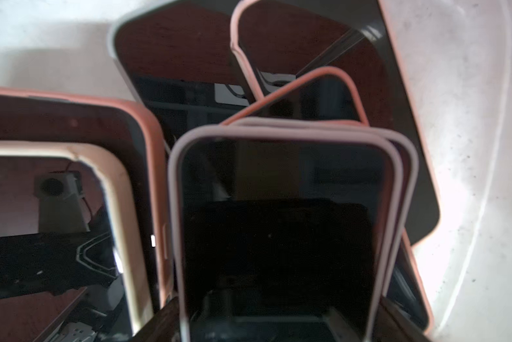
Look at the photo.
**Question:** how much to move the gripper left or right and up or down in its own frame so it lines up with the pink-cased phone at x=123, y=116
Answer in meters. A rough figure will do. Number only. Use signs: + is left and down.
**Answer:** 0.06, -0.07

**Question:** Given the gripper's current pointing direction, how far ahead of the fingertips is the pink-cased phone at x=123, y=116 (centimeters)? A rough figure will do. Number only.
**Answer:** 2

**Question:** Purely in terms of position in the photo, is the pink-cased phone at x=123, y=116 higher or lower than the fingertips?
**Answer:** higher

